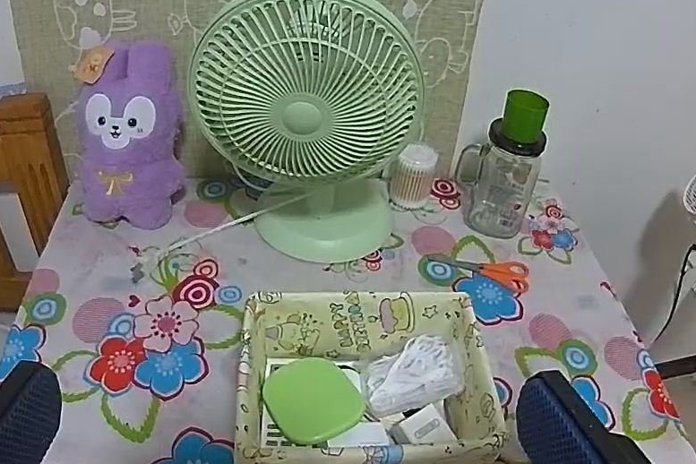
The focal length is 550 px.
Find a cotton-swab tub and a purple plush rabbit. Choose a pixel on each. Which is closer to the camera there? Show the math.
Cotton-swab tub: pixel (414, 176), depth ≈ 68.9 cm
Purple plush rabbit: pixel (127, 143), depth ≈ 62.1 cm
Comparison: 62.1 < 68.9
Closer to the camera: purple plush rabbit
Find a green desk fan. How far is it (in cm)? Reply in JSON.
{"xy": [306, 112], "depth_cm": 47.0}
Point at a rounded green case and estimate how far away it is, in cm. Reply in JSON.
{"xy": [313, 403], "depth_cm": 43.5}
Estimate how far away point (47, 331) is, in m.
0.54
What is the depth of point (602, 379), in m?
0.49
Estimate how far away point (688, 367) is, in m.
1.25
